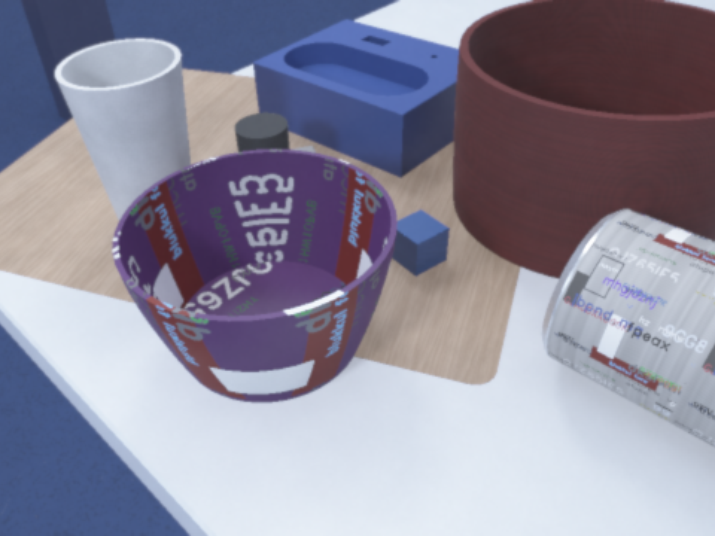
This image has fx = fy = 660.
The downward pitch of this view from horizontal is 40 deg.
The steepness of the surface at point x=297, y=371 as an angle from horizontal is 75 deg.
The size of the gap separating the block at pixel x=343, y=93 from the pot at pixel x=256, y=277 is 9.8 centimetres.
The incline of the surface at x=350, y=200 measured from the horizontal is 80 deg.
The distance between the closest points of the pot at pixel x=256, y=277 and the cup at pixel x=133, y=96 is 3.6 centimetres.
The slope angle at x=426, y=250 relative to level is 90 deg.
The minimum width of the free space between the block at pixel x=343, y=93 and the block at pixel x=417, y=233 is 6.9 centimetres.
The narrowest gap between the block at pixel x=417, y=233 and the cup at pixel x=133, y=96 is 12.4 centimetres.
